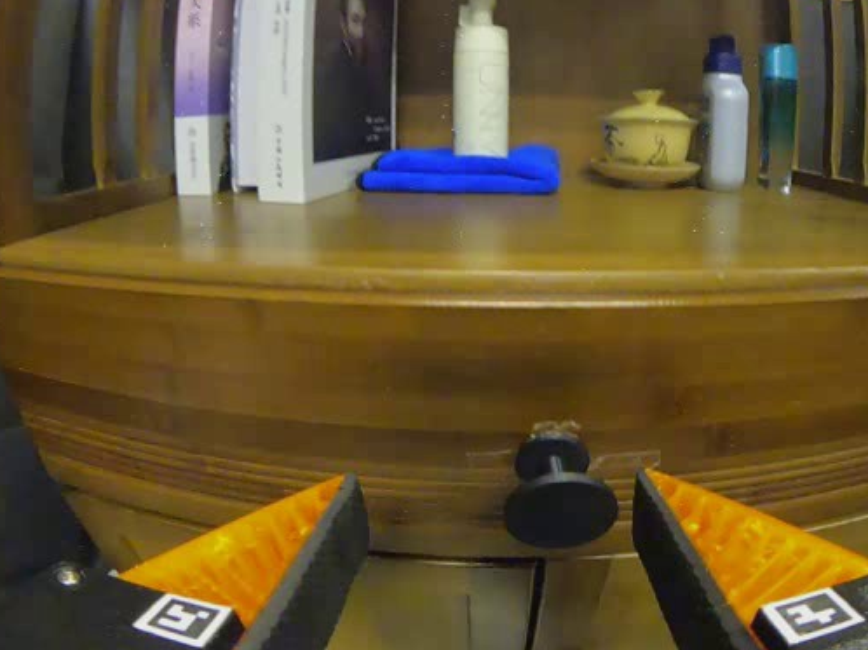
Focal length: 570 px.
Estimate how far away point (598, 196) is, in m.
0.378
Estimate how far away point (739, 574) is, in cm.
8.5
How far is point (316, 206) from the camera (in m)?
0.325
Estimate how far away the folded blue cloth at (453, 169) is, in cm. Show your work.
True size ≈ 13.1 cm
Opposite edges: (370, 169), (560, 169)
Apparent size = 560 − 370 = 190 px
Depth = focal length × true size / apparent size = 570 × 13.1 / 190 = 39.3 cm
